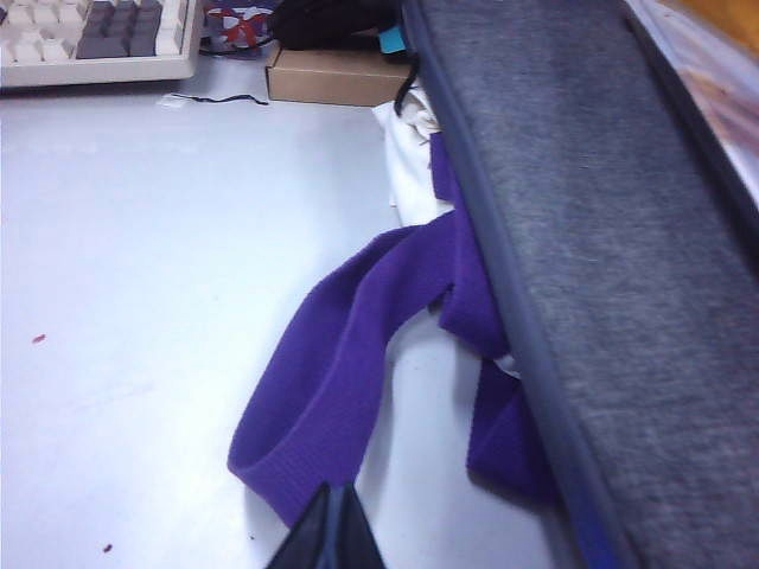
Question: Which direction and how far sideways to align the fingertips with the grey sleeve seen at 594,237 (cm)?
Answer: right: 8.6 cm

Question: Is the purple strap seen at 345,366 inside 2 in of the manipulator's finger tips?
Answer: no

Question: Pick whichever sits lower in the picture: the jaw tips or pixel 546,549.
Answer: pixel 546,549

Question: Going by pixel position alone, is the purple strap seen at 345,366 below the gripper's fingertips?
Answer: no

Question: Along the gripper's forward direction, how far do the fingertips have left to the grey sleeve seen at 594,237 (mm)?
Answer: 126 mm

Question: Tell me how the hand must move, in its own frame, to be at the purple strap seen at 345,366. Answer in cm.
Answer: left: 0.9 cm, down: 5.8 cm, forward: 10.1 cm

